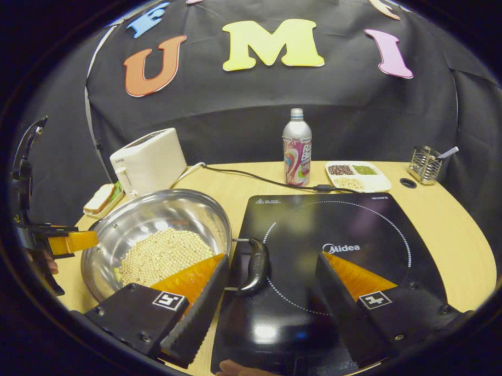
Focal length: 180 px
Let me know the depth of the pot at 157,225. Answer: It's about 27.2 cm away.
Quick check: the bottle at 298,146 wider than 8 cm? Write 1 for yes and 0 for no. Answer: 0
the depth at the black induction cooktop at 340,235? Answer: Approximately 21.7 cm.
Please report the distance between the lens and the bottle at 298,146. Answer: About 35.2 cm.
